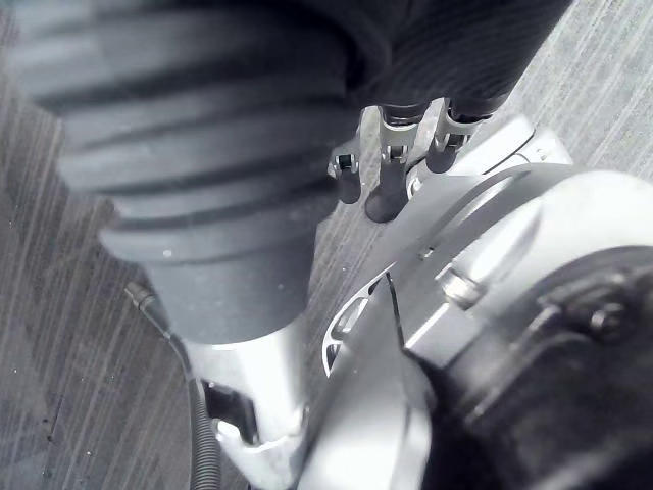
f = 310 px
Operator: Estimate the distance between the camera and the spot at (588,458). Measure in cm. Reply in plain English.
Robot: The depth at the spot at (588,458) is 5.8 centimeters.
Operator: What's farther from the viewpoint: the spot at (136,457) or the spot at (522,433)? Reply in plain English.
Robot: Of the spot at (136,457) and the spot at (522,433), the one sitting further away is the spot at (136,457).
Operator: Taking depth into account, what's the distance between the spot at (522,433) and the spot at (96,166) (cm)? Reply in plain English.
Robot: Measured in 3D, the distance from the spot at (522,433) to the spot at (96,166) is 10.4 centimeters.
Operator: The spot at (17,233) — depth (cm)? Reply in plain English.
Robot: The distance from the camera to the spot at (17,233) is 73.2 centimeters.
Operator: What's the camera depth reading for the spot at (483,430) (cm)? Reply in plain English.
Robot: The camera's distance to the spot at (483,430) comes out to 8.1 centimeters.
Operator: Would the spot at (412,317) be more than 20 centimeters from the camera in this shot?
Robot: no
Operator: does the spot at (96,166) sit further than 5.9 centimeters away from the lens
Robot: no
